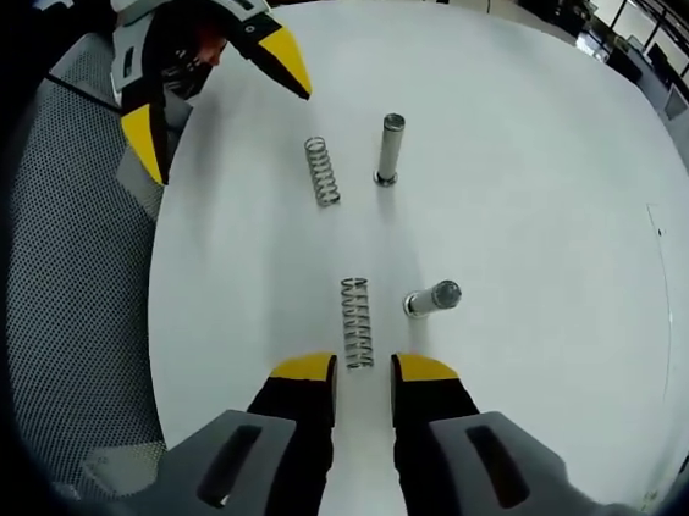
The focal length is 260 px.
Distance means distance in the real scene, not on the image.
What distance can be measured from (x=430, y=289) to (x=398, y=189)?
90 millimetres

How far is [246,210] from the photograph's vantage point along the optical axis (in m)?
0.17

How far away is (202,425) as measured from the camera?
0.433ft

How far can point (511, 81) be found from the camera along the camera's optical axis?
8.16 inches

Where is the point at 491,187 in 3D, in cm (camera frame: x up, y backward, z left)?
(5.3, -16.8, -11.1)

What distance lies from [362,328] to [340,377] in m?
0.03

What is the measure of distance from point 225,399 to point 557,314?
9.34 inches

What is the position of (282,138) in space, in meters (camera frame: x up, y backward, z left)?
(0.096, -0.190, 0.051)

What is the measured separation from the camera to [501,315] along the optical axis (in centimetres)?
14.2

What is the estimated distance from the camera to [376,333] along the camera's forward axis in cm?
14.5

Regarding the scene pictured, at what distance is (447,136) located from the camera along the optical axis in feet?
0.60

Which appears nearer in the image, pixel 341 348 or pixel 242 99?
pixel 341 348

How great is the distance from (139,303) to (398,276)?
221mm

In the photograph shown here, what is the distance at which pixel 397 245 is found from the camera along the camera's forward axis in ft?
0.52

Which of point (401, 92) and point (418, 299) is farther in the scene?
point (401, 92)

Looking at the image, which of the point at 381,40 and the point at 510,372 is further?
the point at 381,40

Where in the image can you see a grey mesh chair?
[76,259]

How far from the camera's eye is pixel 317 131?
0.19 metres
